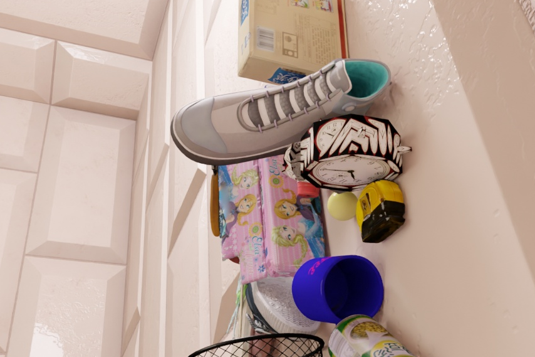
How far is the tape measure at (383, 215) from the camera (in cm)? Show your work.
Edge pixels: (380, 180), (380, 242)
Actual size across the view ≈ 7.2 cm
Size in the image = 242 − 180 = 62 px
Focal length ≈ 570 px
Distance = focal length × actual size / size in the image = 570 × 7.2 / 62 = 66.2 cm
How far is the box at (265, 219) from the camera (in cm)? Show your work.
Edge pixels: (272, 156), (272, 276)
Actual size across the view ≈ 17.7 cm
Size in the image = 276 − 156 = 120 px
Distance = focal length × actual size / size in the image = 570 × 17.7 / 120 = 84.1 cm
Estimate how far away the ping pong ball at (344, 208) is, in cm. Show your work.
Edge pixels: (326, 206), (356, 206)
Actual size across the view ≈ 3.8 cm
Size in the image = 356 − 326 = 30 px
Distance = focal length × actual size / size in the image = 570 × 3.8 / 30 = 72.2 cm
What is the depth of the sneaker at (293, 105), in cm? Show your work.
Edge pixels: (175, 144), (390, 81)
Actual size across the view ≈ 26.9 cm
Size in the image = √((390 − 175)² + (144 − 81)²) = 224 px
Distance = focal length × actual size / size in the image = 570 × 26.9 / 224 = 68.5 cm
